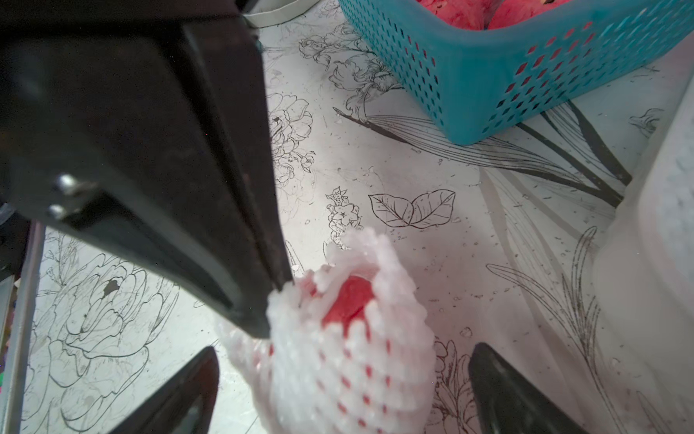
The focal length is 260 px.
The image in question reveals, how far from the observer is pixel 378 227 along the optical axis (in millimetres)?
203

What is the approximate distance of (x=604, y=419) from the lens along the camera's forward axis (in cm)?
12.9

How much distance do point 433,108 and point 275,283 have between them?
0.625 feet

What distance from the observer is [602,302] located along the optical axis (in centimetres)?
13.8

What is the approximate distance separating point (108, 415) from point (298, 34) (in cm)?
42.9

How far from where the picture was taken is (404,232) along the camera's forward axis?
7.72 inches

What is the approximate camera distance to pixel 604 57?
175 mm

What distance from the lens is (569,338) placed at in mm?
147

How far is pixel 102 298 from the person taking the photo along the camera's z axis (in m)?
0.224

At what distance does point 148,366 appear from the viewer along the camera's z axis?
187 mm

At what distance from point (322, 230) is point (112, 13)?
0.176 meters

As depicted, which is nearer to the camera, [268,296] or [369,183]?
[268,296]

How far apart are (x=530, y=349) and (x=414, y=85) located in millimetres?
195

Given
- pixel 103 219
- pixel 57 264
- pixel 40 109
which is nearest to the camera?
pixel 40 109

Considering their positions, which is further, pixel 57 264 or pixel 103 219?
pixel 57 264

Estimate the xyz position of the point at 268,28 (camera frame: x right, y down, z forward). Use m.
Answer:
(-0.122, -0.275, 0.406)

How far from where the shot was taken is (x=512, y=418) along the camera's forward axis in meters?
0.076

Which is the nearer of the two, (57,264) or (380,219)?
(380,219)

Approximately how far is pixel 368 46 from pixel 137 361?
368 millimetres

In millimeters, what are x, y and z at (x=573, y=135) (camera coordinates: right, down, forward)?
(175, -59, 205)

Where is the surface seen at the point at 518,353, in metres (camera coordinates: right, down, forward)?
(0.094, 0.070, 0.148)

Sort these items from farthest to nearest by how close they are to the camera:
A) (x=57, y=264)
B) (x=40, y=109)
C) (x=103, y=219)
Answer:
(x=57, y=264) > (x=103, y=219) > (x=40, y=109)
